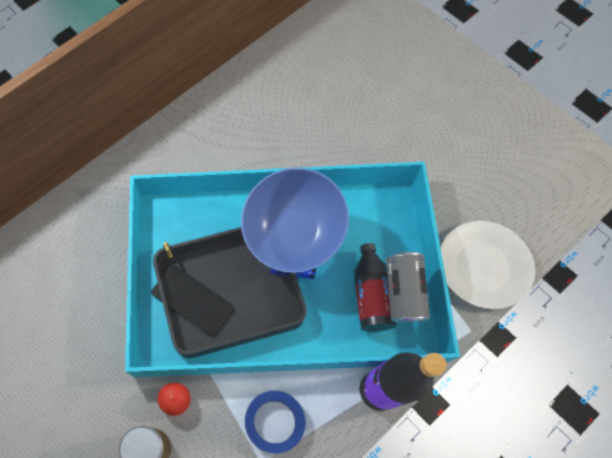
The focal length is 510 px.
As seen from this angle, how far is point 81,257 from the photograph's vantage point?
1.02m

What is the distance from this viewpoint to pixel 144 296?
99.4 centimetres

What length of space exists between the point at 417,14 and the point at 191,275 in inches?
33.95

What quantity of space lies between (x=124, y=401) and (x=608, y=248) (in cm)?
179.2

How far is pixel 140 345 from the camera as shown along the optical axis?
953 mm

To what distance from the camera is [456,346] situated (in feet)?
3.12

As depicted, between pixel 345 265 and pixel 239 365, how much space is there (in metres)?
0.32

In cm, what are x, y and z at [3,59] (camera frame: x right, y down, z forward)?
(-126.9, -71.4, 208.0)

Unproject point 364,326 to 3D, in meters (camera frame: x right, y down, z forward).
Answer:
(0.107, 0.185, 0.972)

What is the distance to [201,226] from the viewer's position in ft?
3.52

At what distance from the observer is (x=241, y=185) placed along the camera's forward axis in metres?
1.10

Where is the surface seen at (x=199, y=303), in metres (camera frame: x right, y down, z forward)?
(-0.212, 0.149, 0.990)

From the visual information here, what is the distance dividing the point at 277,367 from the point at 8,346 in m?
0.54

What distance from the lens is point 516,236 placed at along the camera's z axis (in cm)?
111.8

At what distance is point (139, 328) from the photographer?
38.01 inches

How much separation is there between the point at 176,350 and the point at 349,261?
1.296ft

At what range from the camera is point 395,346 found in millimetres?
1011
